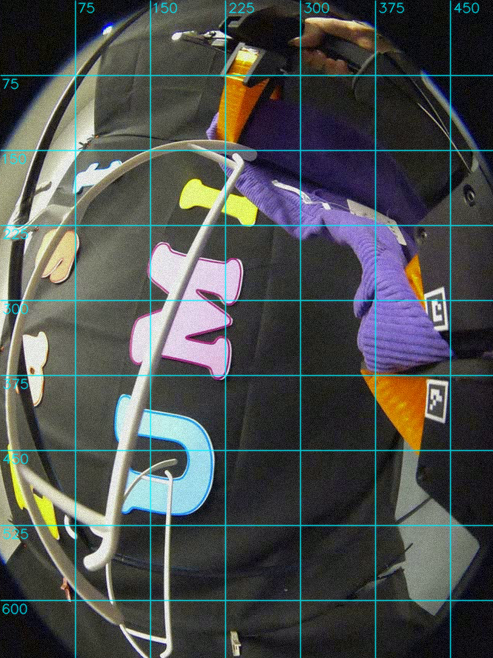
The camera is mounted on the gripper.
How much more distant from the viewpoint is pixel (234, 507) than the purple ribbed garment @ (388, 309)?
roughly 16.9 inches
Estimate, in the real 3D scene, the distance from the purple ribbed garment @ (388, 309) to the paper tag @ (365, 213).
roughly 4.8 inches
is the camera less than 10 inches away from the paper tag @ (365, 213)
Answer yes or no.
yes
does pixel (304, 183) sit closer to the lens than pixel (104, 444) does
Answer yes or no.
yes
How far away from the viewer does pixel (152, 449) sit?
roughly 20.1 inches
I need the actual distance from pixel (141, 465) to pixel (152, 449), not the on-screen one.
roughly 2.4 inches
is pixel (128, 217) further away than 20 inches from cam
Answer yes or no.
yes
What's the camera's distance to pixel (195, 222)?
roughly 27.1 inches
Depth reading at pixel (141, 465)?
roughly 19.4 inches
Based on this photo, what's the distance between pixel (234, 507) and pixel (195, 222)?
roughly 32.1 inches
